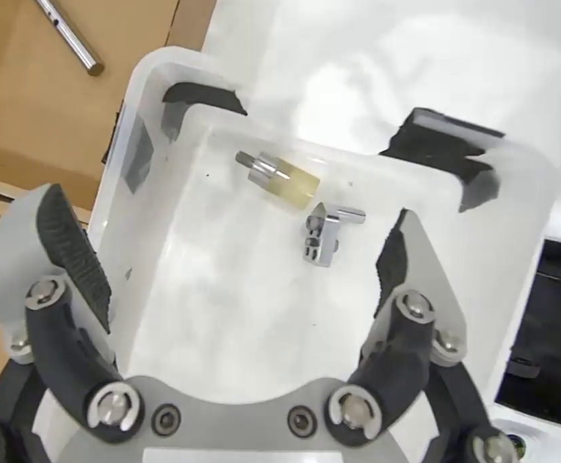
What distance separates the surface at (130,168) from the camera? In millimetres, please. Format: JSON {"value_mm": 156}
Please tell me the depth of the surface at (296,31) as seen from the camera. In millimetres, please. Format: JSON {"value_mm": 229}
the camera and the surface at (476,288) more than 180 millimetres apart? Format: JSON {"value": true}
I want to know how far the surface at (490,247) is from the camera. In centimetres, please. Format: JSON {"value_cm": 24.8}
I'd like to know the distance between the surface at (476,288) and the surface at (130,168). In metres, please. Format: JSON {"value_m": 0.246}
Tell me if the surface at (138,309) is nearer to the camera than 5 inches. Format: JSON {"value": false}
